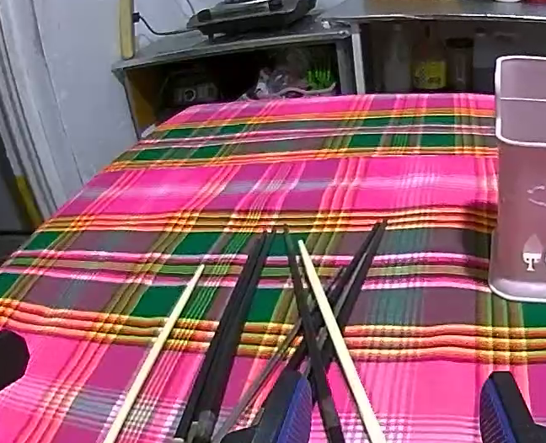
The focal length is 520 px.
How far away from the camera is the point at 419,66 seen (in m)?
1.587

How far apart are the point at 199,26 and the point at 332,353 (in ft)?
4.402

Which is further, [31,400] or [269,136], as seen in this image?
[269,136]

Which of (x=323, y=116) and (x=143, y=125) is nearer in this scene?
(x=323, y=116)

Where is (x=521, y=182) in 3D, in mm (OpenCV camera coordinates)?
(142, -24, 274)

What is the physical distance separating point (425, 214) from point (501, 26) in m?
1.348

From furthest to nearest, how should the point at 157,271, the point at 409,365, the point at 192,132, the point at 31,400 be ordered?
the point at 192,132, the point at 157,271, the point at 31,400, the point at 409,365

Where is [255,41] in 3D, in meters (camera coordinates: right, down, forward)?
(-0.063, -0.490, 1.372)

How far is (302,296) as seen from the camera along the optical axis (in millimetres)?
357

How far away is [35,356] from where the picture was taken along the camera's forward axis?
1.193 ft

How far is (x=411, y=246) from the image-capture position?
0.383 metres

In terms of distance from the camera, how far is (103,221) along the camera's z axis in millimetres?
526

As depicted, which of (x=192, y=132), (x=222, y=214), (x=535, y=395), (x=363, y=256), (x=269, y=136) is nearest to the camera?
(x=535, y=395)

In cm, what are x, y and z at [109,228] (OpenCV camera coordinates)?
(-16.7, 0.5, 51.1)

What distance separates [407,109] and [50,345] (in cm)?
51.0

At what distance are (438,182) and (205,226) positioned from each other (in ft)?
0.714

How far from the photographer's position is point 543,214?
27.8 cm

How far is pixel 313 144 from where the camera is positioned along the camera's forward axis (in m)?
0.588

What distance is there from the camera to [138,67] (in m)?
1.522

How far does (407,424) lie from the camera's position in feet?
0.813

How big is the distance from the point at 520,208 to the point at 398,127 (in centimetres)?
32.8

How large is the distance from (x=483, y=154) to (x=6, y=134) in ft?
4.673

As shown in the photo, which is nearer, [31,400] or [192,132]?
[31,400]
